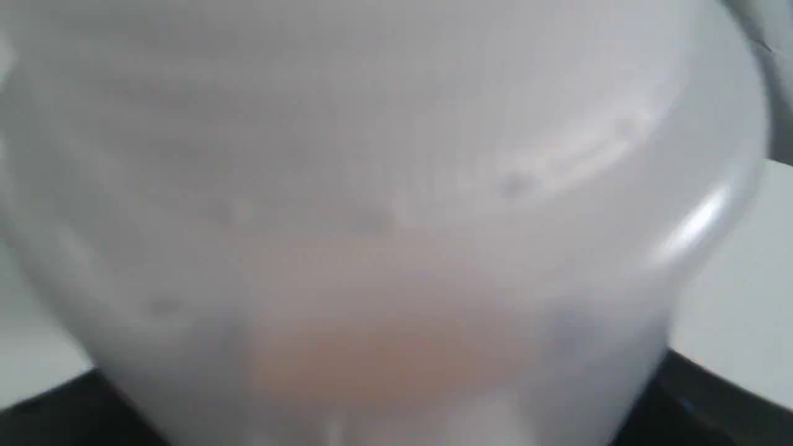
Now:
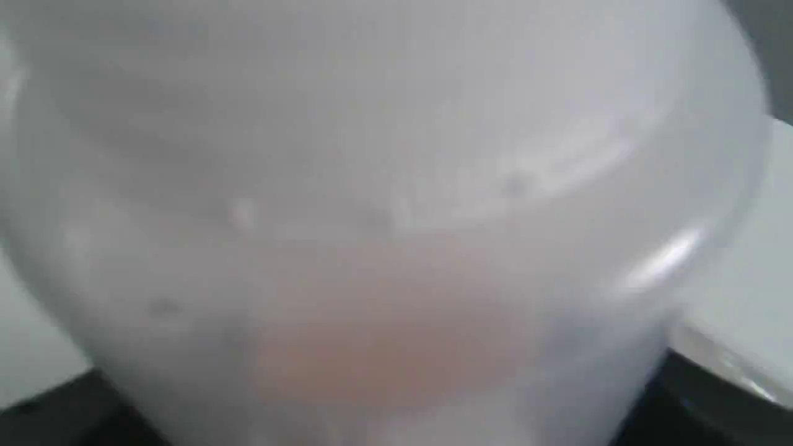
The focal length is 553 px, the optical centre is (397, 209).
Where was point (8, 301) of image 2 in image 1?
out of view
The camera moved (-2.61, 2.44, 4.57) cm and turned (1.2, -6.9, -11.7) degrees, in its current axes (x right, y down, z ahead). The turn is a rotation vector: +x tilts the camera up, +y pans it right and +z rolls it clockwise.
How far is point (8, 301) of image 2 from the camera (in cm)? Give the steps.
In image 1: out of view, so can't triangulate
Depth ~ 25.1 cm
